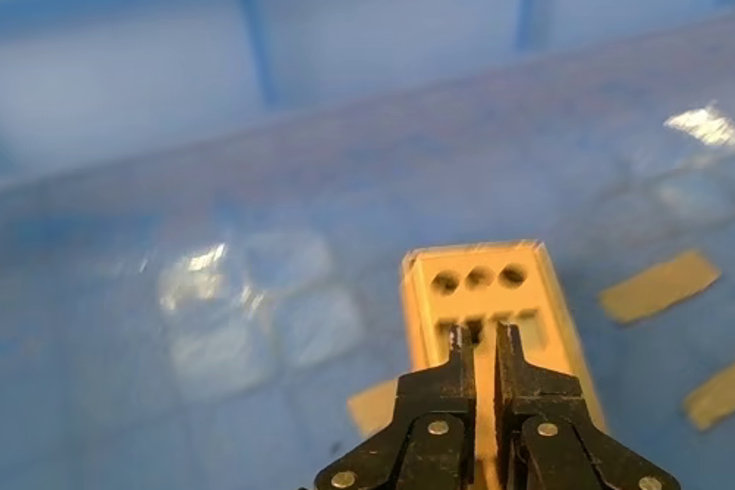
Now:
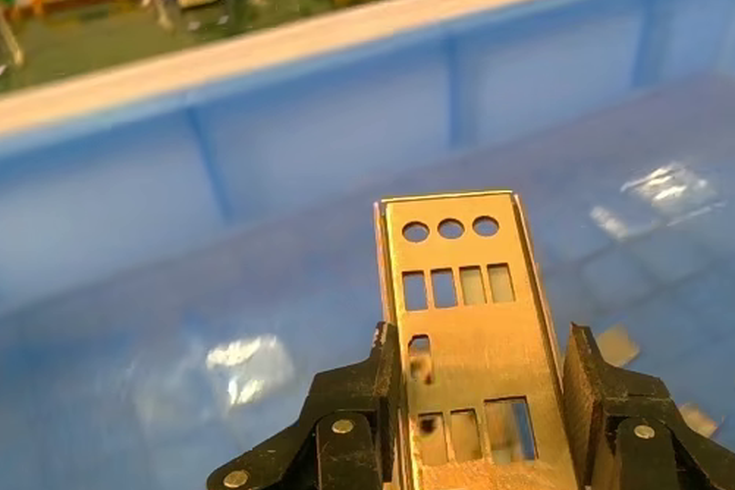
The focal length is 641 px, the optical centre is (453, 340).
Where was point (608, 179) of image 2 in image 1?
[689, 95]
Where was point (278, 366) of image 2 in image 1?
[317, 267]
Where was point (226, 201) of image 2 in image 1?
[268, 85]
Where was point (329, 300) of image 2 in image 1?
[375, 199]
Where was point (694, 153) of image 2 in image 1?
out of view
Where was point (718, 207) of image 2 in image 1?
out of view
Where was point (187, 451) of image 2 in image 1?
[211, 344]
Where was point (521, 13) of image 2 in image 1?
out of view
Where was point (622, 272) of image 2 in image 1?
[702, 193]
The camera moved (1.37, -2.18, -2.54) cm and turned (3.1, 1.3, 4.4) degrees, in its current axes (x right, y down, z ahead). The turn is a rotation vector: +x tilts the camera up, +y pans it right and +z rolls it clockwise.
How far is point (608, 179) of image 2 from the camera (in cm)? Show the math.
In image 1: (689, 95)
Lens distortion: small
With the camera's turn undone = (689, 95) rotated by (-3.1, -1.3, -4.4) degrees = (651, 119)
Parallax in y = 119 - 179 = -60 px
Pixels from centre = 119 - 340 = -221 px
Depth = (focal length × move down - pixels from centre × move ahead) / parallax = (641 × (-2.18) - (-221) × (-2.54)) / (-60) = (-1397.38 - 561.34) / (-60) = -1958.72 / (-60) = 32.6 cm
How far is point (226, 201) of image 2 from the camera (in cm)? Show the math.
In image 1: (268, 85)
Lens distortion: small
With the camera's turn undone = (268, 85) rotated by (-3.1, -1.3, -4.4) degrees = (238, 138)
Parallax in y = 138 - 201 = -63 px
Pixels from centre = 138 - 340 = -202 px
Depth = (focal length × move down - pixels from centre × move ahead) / parallax = (641 × (-2.18) - (-202) × (-2.54)) / (-63) = (-1397.38 - 513.08) / (-63) = -1910.46 / (-63) = 30.3 cm
